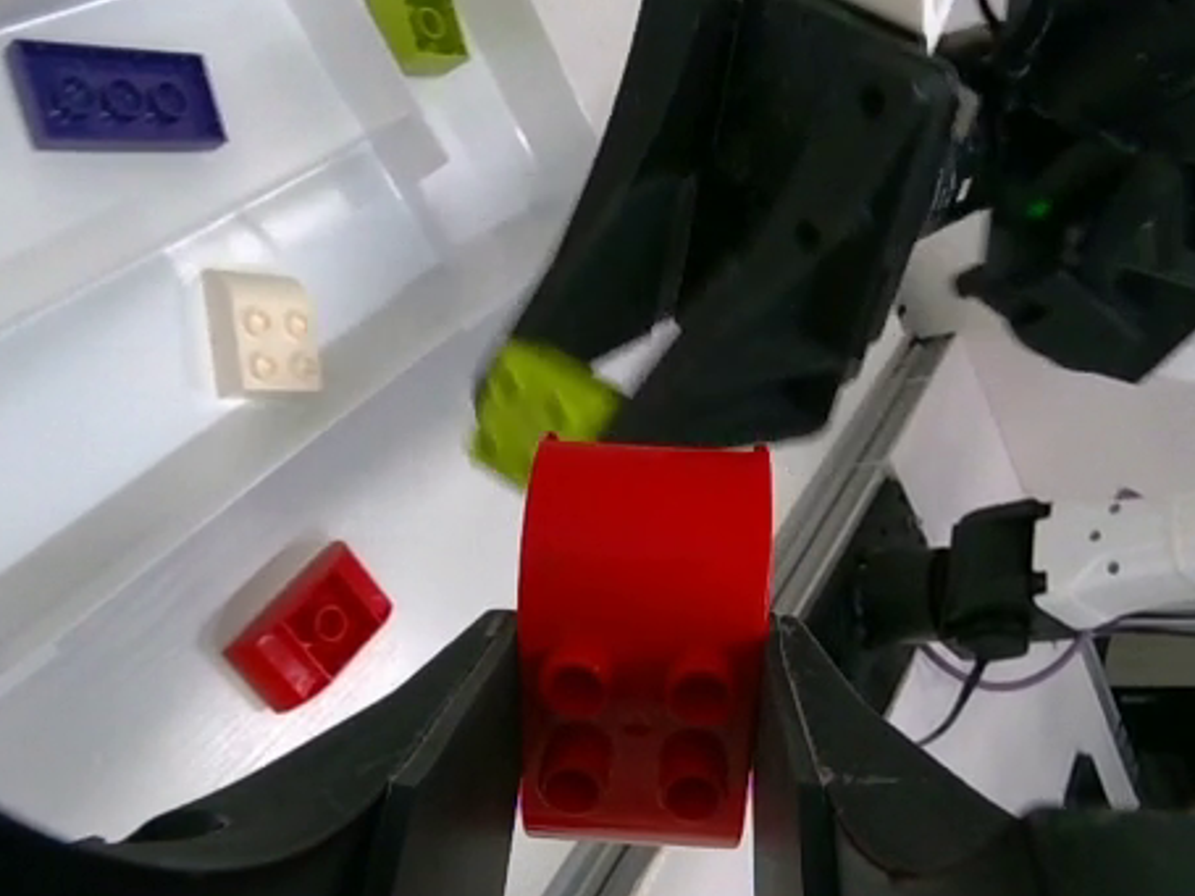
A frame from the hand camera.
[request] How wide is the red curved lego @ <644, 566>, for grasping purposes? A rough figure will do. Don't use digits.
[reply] thirty-one millimetres
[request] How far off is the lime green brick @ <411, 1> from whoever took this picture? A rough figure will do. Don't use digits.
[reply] four hundred forty-six millimetres
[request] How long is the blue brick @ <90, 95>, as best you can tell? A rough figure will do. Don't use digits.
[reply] sixty-five millimetres
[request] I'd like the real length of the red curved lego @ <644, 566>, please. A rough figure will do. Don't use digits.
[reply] fifty-three millimetres
